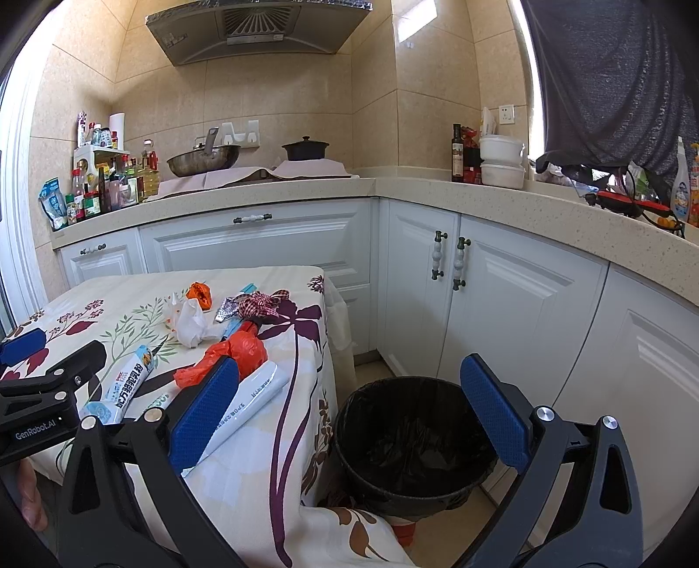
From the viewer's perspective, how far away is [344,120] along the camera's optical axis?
124.3 centimetres

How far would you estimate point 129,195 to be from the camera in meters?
0.698

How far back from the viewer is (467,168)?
2.975 ft

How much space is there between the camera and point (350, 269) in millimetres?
944

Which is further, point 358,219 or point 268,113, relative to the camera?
point 268,113

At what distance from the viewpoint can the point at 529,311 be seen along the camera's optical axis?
39.2cm

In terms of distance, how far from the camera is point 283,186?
2.456 ft

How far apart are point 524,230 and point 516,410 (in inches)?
16.19

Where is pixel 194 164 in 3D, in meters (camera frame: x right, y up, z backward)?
(-0.567, 0.427, -0.796)

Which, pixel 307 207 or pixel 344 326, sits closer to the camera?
pixel 344 326

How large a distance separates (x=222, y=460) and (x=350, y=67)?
1.631 metres

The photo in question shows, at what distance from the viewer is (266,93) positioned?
3.485 feet

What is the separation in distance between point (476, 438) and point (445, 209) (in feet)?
1.569

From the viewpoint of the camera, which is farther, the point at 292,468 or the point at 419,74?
the point at 419,74

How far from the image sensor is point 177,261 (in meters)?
0.724

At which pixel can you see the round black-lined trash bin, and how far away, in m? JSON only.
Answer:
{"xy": [413, 441], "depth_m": 0.457}

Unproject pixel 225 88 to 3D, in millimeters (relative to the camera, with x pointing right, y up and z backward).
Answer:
(-623, 959, -978)

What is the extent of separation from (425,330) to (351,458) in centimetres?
42.2
